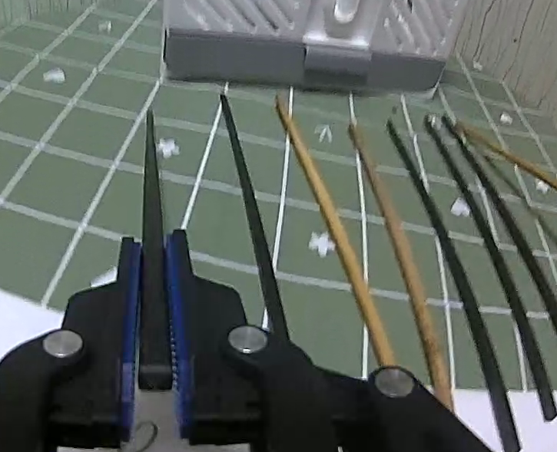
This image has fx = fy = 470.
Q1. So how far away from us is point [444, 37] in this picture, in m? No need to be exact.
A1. about 0.35 meters

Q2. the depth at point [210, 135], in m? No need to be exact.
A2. about 0.29 meters

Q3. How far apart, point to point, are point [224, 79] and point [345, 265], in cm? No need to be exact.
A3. about 17 centimeters

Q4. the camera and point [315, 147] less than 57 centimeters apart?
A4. yep

